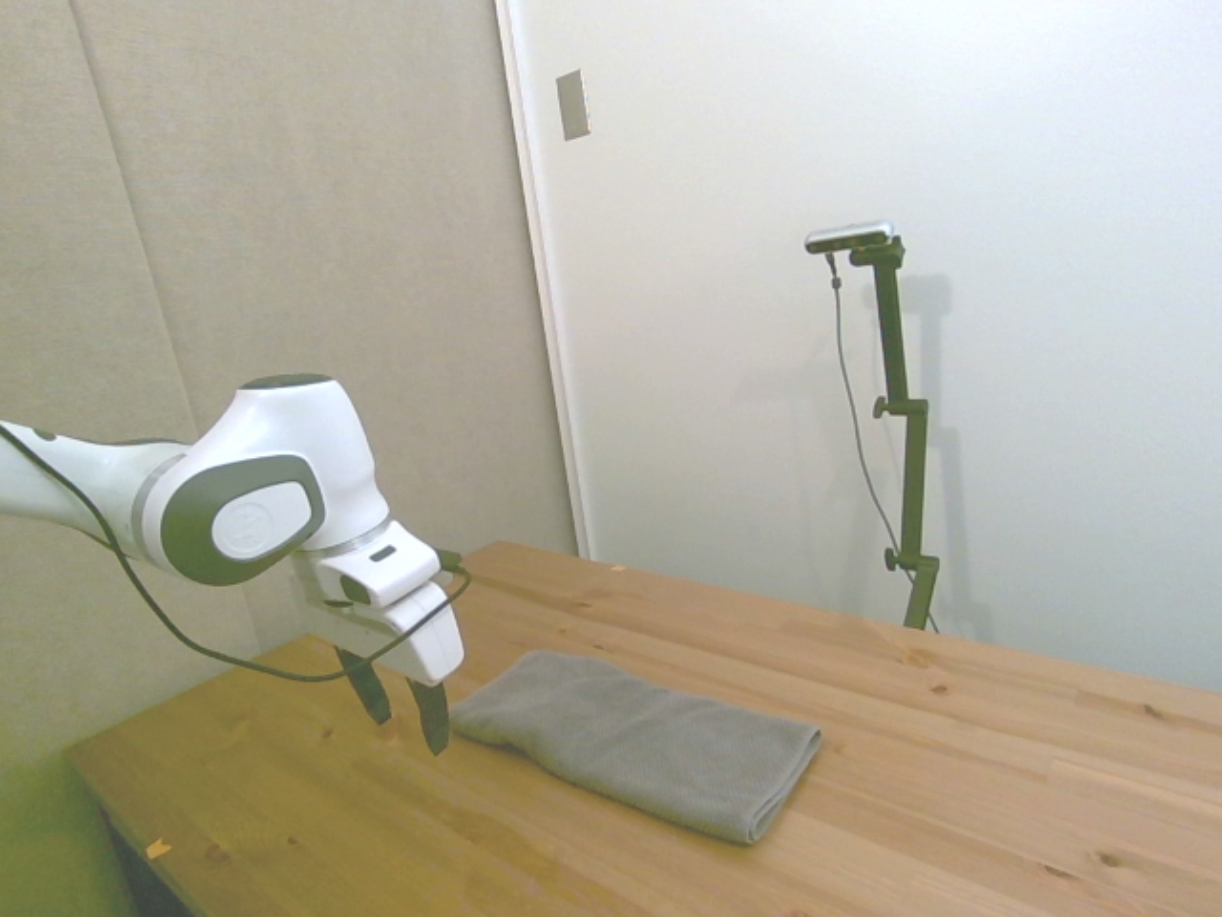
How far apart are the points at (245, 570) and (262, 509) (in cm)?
4.4
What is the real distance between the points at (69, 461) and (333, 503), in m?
0.18
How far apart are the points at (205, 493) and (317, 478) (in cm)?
7.9
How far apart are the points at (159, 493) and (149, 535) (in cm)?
3.0
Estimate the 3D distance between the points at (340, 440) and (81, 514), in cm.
19.0
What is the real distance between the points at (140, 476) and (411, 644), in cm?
23.2
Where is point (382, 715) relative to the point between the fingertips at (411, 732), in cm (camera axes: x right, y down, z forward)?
-3.3, -0.9, 2.1
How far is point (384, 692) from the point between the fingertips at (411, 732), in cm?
4.9
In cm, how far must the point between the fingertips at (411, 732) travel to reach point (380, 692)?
5.0
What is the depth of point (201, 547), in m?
0.51
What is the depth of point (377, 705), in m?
0.73
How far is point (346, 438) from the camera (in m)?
0.59
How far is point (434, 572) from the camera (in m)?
0.61
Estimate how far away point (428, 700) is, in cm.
65.2
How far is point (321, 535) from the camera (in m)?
0.59
